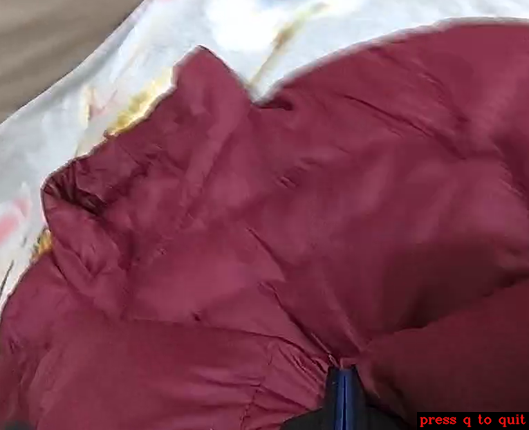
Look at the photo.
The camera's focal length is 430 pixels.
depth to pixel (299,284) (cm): 14.5
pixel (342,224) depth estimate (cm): 14.1
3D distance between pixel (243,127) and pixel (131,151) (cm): 8.5
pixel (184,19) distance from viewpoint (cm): 29.3
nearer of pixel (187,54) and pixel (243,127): pixel (243,127)
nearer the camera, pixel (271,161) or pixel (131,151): pixel (271,161)
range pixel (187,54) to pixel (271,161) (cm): 12.3
